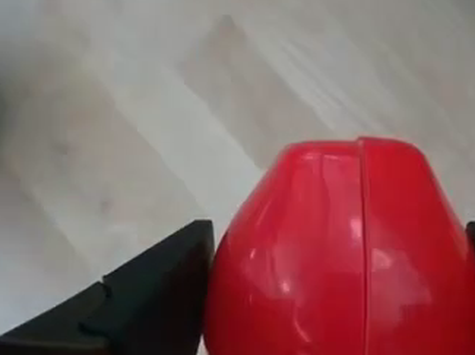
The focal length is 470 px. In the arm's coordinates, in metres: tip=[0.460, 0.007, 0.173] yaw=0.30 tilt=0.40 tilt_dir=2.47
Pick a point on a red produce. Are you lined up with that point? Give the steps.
Red produce: pixel (344, 281)
Where the gripper would land: (348, 247)
Gap right in the image ≈ 0.004 m
Gap up in the image ≈ 0.000 m
Image right, in the arm's axes = (cos(yaw), sin(yaw)) = (cos(0.30), sin(0.30)) = (0.955, 0.296)
Image up, in the arm's axes = (-sin(yaw), cos(yaw)) = (-0.296, 0.955)
Move = gap right × image right + gap up × image up = 0.004 × (0.955, 0.296) + 0.000 × (-0.296, 0.955) = (0.004, 0.001) m
Goal = tip + move = (0.460, 0.007) + (0.004, 0.001) = (0.464, 0.008) m
Length of the move = √(0.004² + 0.001²) = 0.004 m
Lined up (within 0.02 m)? 0.004 < 0.02, so yes
